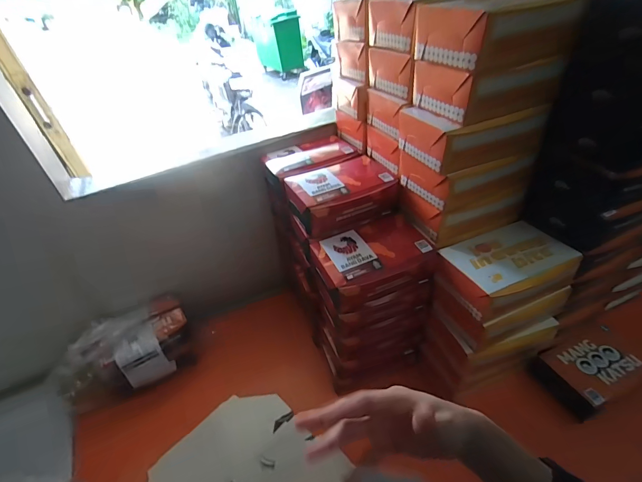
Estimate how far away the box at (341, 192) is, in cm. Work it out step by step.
Edge pixels: (291, 211), (398, 180)
Physical span ~ 20.0 cm
Span in pixels = sqrt((398 - 291)**2 + (211 - 180)**2) = 111 px
Focal length ~ 350 px
Distance = focal length * physical span / span in pixels = 350 * 20.0 / 111 = 63.1 cm
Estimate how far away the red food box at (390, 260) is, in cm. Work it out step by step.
Edge pixels: (321, 281), (422, 234)
Physical span ~ 18.1 cm
Span in pixels = sqrt((422 - 321)**2 + (281 - 234)**2) = 111 px
Distance = focal length * physical span / span in pixels = 350 * 18.1 / 111 = 57.1 cm
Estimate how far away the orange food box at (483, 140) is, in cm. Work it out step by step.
Edge pixels: (399, 141), (539, 140)
Physical span ~ 20.6 cm
Span in pixels = sqrt((539 - 399)**2 + (141 - 140)**2) = 140 px
Distance = focal length * physical span / span in pixels = 350 * 20.6 / 140 = 51.5 cm
